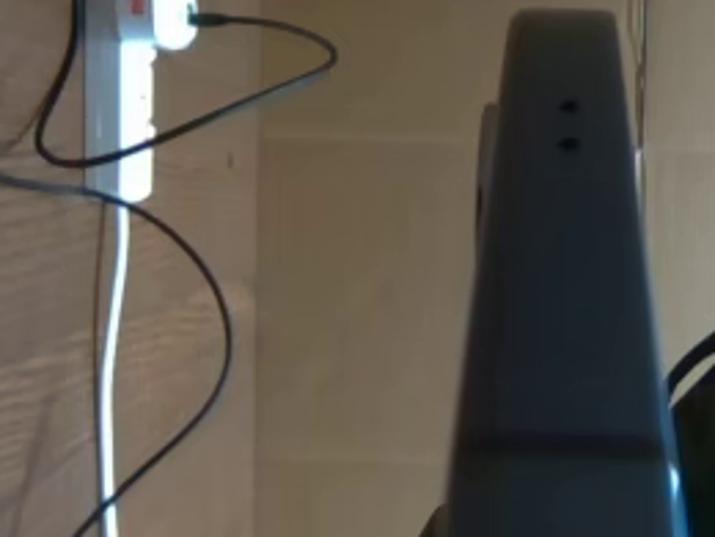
1. I want to know how far the surface at (639, 45) is from the camera. Report lengths in cm. Digits only.
98.4
2. Estimate how far from the lens the surface at (251, 276) is. Report lengths in cm. Digits only.
103.8
3. Not the pixel distance, the real one: how far is the surface at (389, 103) from the surface at (292, 106)? Report lengths in cm. Digits only.
11.2
